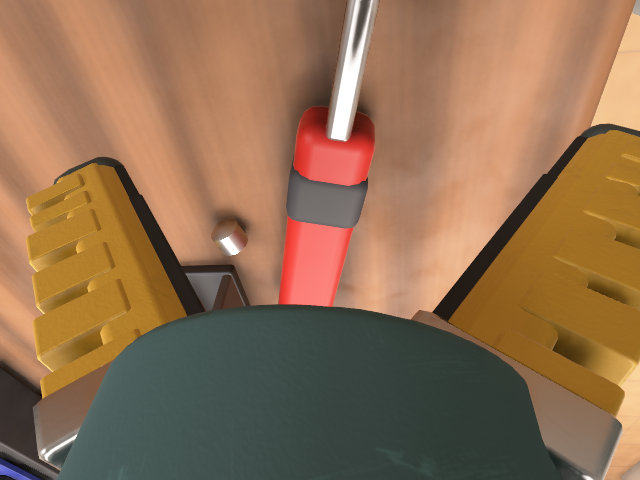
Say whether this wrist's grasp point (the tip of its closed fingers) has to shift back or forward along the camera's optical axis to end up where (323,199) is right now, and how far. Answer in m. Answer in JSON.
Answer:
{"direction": "forward", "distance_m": 0.062}

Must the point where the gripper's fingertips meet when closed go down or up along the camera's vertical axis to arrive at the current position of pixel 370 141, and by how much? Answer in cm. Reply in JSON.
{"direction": "up", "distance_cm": 2.4}

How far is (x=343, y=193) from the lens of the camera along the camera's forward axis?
17.7 cm

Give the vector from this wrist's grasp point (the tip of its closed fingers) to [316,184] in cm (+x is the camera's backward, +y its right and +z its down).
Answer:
(-5.8, -0.6, -0.9)

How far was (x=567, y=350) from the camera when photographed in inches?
2.46

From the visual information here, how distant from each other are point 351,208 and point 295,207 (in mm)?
24

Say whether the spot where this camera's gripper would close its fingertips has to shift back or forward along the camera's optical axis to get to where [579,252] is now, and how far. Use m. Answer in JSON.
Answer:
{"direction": "back", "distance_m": 0.048}

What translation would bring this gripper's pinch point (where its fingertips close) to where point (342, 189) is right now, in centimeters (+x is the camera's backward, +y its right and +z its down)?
(-5.8, 0.4, -0.7)

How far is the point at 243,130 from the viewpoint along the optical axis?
0.190 meters

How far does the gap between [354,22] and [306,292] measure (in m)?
0.138

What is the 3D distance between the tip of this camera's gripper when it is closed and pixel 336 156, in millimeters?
51

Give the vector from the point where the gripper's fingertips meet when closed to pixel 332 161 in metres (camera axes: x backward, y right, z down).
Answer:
(-0.049, 0.000, -0.017)

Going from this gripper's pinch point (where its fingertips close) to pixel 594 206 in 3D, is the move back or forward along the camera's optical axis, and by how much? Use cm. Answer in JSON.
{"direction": "back", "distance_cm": 4.1}

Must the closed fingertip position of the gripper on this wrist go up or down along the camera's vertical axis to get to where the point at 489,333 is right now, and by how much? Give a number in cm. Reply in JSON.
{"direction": "down", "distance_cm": 2.8}

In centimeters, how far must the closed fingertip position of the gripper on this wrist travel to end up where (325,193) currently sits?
6.0

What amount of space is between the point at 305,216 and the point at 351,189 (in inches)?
1.00

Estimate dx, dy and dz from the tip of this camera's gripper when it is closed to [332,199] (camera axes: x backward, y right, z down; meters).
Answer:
(-0.062, 0.000, -0.003)

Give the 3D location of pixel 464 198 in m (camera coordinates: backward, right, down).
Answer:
(-0.208, 0.071, -0.020)

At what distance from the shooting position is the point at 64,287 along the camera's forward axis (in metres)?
0.079

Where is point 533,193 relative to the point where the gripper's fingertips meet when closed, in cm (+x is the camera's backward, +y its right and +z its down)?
(3.3, 3.8, 0.5)
